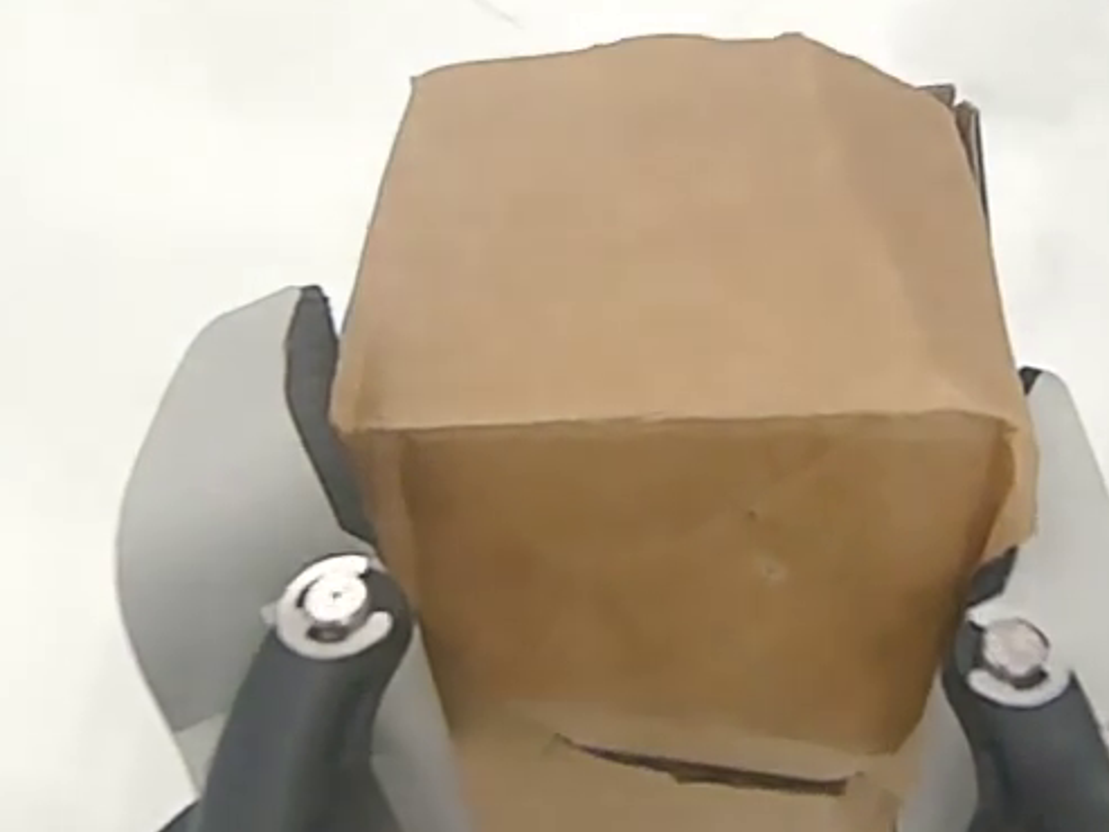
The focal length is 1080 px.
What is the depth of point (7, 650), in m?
0.18
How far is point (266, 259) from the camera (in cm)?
23.5
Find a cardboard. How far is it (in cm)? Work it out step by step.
Location: (682, 410)
Opposite edges: (368, 498), (1025, 403)
Size in the image = sqrt((1025 - 368)^2 + (498 - 403)^2) = 664 px
Real size ≈ 6.1 cm
Depth = focal length * real size / size in the image = 1080 * 6.1 / 664 = 9.9 cm
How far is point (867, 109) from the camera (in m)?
0.13
